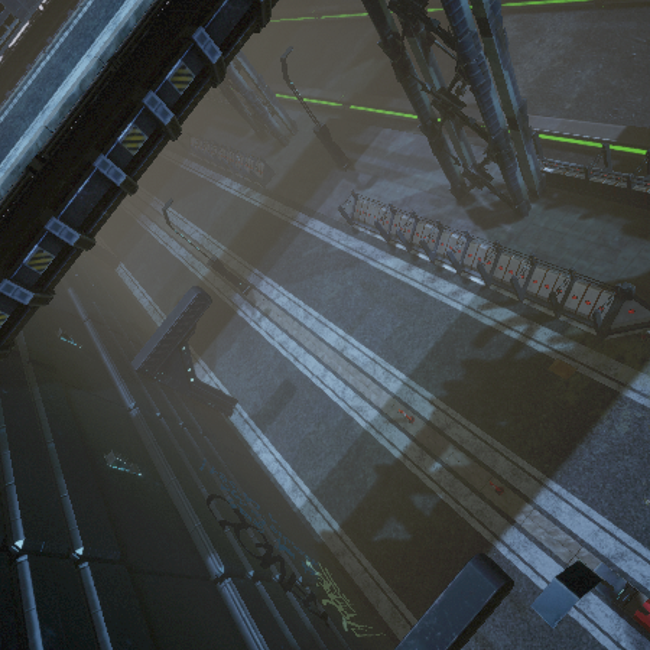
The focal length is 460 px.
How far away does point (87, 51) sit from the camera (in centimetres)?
738

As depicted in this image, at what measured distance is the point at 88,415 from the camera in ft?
35.4

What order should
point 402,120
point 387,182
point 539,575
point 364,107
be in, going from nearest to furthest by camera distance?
point 539,575 → point 387,182 → point 402,120 → point 364,107

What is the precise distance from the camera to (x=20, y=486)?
6740 mm

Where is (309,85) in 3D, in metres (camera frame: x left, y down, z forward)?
(1.10, -15.32, 30.60)

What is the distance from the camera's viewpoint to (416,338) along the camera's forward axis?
1610cm

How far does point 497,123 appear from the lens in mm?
13317

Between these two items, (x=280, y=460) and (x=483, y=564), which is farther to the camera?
(x=280, y=460)

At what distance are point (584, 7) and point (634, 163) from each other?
30.1 ft

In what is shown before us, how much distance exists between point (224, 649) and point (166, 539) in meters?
2.35

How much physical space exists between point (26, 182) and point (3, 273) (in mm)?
1662

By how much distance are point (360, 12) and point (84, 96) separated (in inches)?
1151

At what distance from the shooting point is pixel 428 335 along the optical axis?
15.9 metres

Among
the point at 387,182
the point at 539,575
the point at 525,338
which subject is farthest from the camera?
the point at 387,182

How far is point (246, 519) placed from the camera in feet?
37.7

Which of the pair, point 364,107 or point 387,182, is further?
point 364,107

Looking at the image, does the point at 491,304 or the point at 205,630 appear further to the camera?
the point at 491,304

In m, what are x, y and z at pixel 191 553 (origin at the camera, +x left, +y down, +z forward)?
(2.68, 4.58, 8.83)

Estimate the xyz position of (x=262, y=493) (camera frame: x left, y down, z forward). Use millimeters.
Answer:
(2064, 5463, 14585)

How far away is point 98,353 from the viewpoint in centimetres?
1526

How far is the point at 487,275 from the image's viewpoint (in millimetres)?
15186

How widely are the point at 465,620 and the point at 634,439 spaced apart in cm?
704

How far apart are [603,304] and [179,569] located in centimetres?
1222
